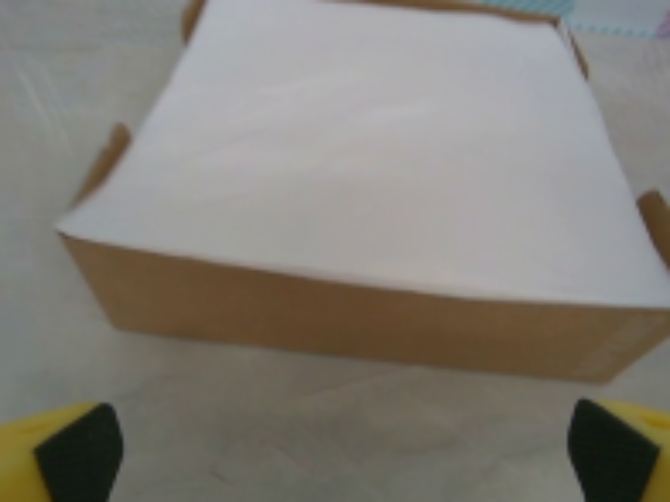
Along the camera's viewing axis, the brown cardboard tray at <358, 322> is 6.3 in out.
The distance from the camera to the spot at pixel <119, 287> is 6.2 in.
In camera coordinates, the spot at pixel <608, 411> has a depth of 3.2 in.
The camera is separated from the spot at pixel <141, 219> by 5.6 in.
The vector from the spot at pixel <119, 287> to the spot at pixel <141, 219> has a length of 1.2 in.
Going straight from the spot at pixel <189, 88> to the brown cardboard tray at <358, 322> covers 4.8 in.
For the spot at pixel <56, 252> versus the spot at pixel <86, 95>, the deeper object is the spot at pixel <86, 95>.
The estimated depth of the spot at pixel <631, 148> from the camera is 11.5 in.
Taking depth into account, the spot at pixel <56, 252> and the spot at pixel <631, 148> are 13.2 in apart.
